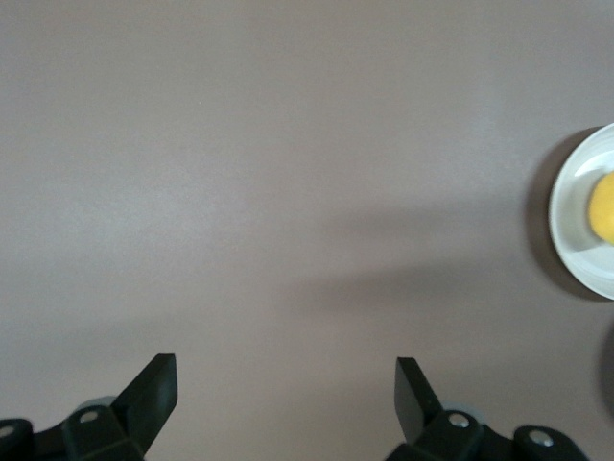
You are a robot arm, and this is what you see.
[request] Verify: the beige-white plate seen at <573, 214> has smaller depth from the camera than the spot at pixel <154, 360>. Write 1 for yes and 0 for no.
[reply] 0
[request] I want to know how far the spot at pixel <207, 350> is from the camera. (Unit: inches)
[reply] 15.9 in.
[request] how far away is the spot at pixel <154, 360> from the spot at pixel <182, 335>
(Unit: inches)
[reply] 10.9 in.
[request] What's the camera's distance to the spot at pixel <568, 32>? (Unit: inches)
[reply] 15.8 in.
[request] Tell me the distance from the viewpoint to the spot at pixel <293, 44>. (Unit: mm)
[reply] 389 mm.
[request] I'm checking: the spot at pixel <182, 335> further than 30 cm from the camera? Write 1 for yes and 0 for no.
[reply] 1
